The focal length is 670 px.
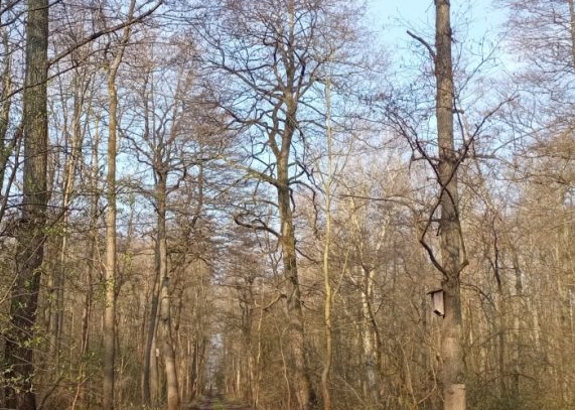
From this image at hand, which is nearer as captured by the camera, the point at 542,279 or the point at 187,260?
the point at 542,279

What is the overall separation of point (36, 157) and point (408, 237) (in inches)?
629

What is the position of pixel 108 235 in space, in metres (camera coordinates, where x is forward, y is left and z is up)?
(16.46, 4.50, -0.76)

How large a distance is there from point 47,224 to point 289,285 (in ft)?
46.5

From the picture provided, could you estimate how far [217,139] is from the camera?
70.5ft

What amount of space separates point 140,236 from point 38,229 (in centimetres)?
1928

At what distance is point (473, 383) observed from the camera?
14620mm

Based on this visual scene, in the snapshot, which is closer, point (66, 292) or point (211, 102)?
point (66, 292)

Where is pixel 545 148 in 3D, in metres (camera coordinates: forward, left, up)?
(15.21, -5.42, 1.20)

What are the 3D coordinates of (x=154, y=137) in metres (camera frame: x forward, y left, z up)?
(23.78, 4.79, 2.43)

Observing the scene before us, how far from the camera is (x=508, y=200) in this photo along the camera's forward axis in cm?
1804

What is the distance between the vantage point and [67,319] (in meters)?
25.2

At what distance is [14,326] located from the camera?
18.9 feet

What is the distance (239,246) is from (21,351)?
19078 millimetres

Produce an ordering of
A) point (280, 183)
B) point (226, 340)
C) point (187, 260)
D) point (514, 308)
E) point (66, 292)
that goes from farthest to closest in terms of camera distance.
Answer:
point (226, 340) → point (187, 260) → point (280, 183) → point (514, 308) → point (66, 292)

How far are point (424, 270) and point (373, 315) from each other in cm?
417

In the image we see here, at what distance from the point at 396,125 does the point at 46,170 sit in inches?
213

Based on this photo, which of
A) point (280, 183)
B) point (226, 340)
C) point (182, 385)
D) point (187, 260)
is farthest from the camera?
point (226, 340)

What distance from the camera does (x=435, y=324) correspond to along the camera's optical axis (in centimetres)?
1832

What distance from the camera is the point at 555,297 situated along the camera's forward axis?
15.8 meters

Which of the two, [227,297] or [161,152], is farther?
[227,297]

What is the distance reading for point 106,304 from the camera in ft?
52.2

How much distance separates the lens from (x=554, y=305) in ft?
52.4
